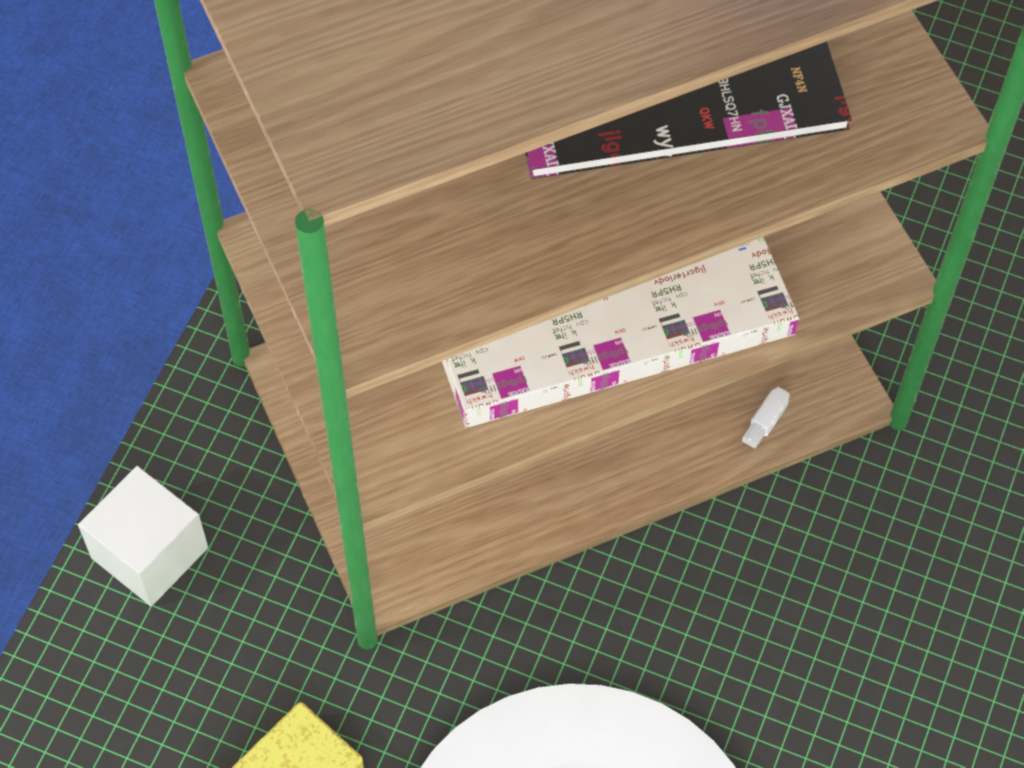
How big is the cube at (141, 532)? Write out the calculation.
Physical span ≈ 8.0 cm
Opposite edges: (105, 497), (183, 572)
Span in pixels = √((183 - 105)² + (572 - 497)²) = 108 px
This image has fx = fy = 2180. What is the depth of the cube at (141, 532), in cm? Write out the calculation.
Depth = focal length × physical span / span in pixels = 2180 × 8.0 / 108 = 161.5 cm
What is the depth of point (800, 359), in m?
1.68
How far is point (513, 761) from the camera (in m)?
1.52
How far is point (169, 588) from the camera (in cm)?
159.4
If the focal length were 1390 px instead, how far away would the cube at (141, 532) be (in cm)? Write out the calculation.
Depth = focal length × physical span / span in pixels = 1390 × 8.0 / 108 = 103.0 cm
